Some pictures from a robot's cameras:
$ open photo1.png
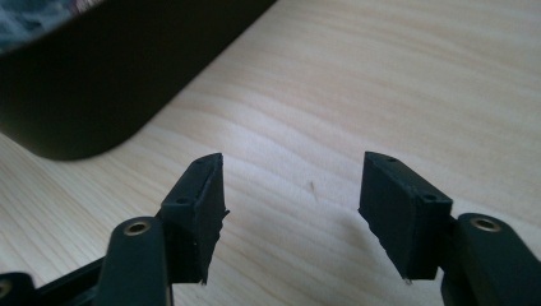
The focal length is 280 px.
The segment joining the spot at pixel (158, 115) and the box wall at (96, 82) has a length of 4.2 cm.
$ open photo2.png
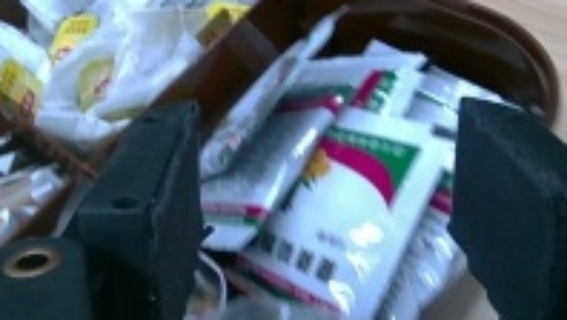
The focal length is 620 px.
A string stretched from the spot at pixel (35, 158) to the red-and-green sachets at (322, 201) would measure 11.5 cm.
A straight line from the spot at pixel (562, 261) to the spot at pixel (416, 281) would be 12.0 cm long.
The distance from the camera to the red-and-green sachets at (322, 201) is 21.3 cm.
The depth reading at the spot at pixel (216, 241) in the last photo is 20.9 cm.
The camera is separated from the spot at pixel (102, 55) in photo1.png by 12.0 cm.
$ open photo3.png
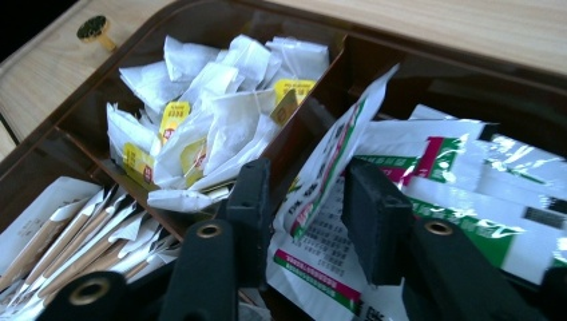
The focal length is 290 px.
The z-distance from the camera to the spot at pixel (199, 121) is 14.8 cm.
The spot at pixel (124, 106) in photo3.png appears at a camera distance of 18.7 cm.
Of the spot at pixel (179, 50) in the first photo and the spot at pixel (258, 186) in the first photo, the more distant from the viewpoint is the spot at pixel (179, 50) in the first photo.
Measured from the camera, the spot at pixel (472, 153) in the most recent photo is 11.5 cm away.
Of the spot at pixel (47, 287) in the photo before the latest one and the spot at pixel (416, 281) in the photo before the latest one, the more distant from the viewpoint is the spot at pixel (416, 281) in the photo before the latest one.
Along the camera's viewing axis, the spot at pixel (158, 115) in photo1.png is 16.2 cm out.
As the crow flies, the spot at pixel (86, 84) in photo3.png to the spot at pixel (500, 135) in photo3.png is 22.5 cm.
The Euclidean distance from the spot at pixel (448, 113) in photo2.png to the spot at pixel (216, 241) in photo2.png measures 9.3 cm.
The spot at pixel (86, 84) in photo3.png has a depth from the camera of 17.7 cm.
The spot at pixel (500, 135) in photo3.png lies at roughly 12.5 cm from the camera.
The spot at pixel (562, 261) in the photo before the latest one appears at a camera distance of 7.1 cm.
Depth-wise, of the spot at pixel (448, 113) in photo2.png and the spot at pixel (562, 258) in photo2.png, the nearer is the spot at pixel (562, 258) in photo2.png.
